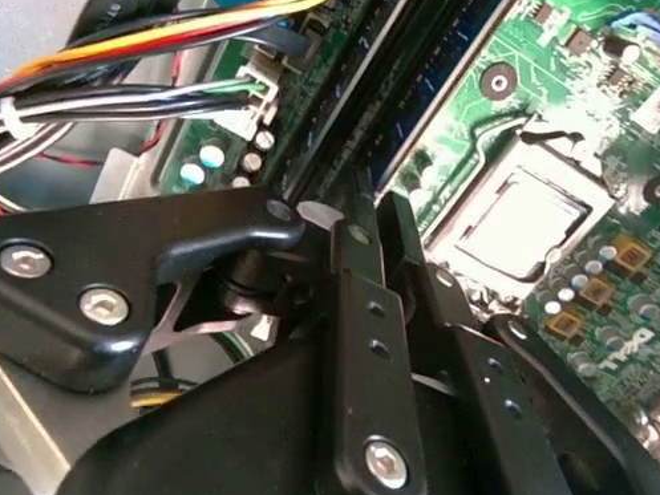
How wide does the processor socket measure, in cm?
approximately 5.4 centimetres
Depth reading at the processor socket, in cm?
approximately 18.4 centimetres
